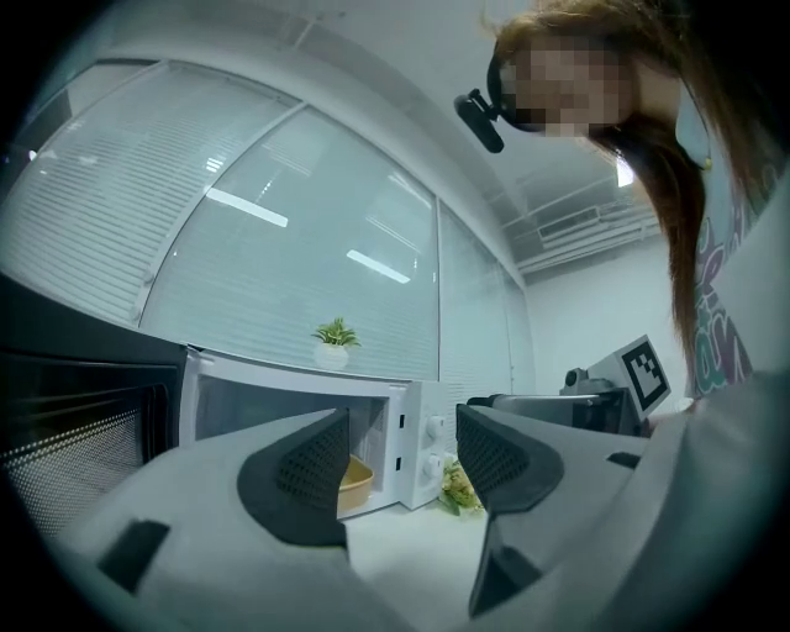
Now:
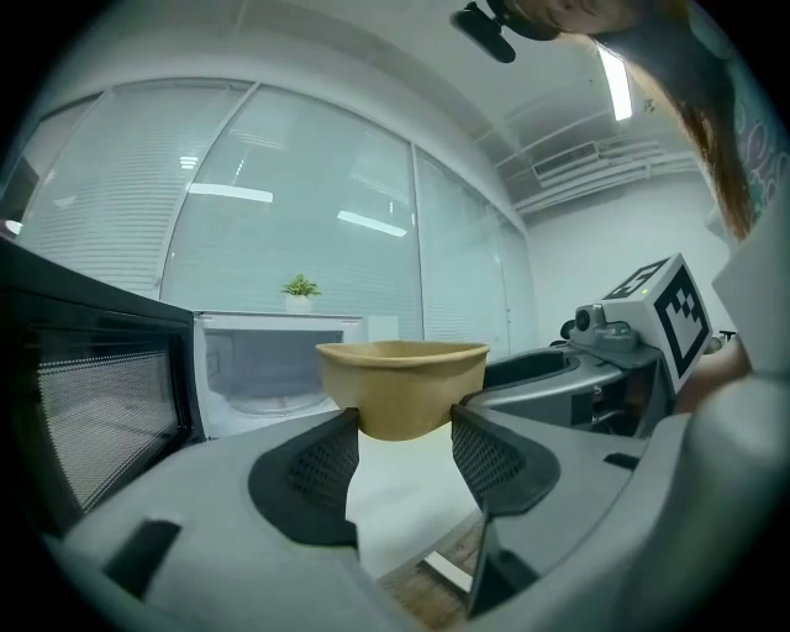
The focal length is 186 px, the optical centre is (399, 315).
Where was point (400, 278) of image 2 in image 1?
[420, 329]
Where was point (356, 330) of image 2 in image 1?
[401, 396]
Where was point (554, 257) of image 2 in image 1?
[552, 315]
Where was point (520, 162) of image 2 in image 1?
[526, 224]
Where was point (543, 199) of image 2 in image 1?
[545, 259]
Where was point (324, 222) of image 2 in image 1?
[351, 259]
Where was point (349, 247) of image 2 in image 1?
[374, 290]
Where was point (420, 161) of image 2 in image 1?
[441, 213]
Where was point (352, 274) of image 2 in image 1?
[373, 320]
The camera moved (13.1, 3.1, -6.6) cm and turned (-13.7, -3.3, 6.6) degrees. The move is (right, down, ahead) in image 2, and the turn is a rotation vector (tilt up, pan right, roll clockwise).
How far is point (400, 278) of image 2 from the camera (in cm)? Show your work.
Same point in image 1: (420, 329)
Lens distortion: small
Corrected for the turn = (420, 329) rotated by (13.7, 3.3, -6.6) degrees = (430, 281)
Disparity in x = 430 - 400 = 30 px
Pixels from centre = 430 - 399 = 31 px
Depth = (focal length · move right - pixels from centre · move ahead) / disparity = (186 · 13.1 - 31 · (-6.6)) / 30 = (2436.6 - (-204.6)) / 30 = 2641.2 / 30 = 88.0 cm
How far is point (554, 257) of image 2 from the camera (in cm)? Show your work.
Same point in image 1: (552, 315)
Lens distortion: too large to triangulate
Estimated depth ≈ 209.8 cm
